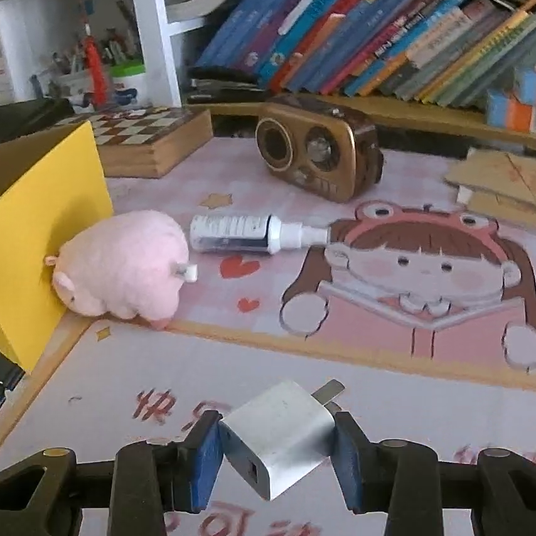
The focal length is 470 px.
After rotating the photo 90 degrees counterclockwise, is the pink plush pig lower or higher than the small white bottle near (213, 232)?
Lower.
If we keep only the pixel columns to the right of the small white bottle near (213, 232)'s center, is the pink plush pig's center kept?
No.
